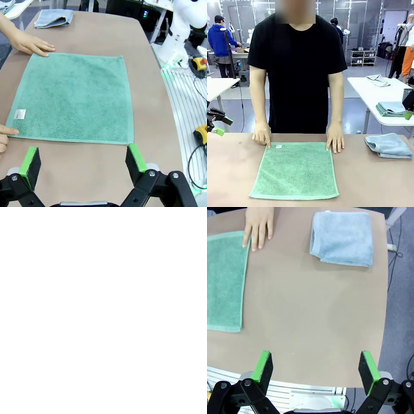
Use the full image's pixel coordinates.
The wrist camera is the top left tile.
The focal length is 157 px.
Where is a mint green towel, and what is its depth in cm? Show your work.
Location: (74, 96)
Edges: (16, 94), (131, 101)
Apparent span = sqrt((131 - 16)^2 + (101 - 94)^2) = 115 px
True span: about 35.0 cm
Depth = focal length * true span / apparent span = 157 * 35.0 / 115 = 47.8 cm
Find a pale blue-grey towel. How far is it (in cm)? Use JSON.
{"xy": [52, 18], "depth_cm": 69.3}
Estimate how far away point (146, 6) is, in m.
1.52
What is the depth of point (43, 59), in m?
0.54
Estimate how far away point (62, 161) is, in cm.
35.1
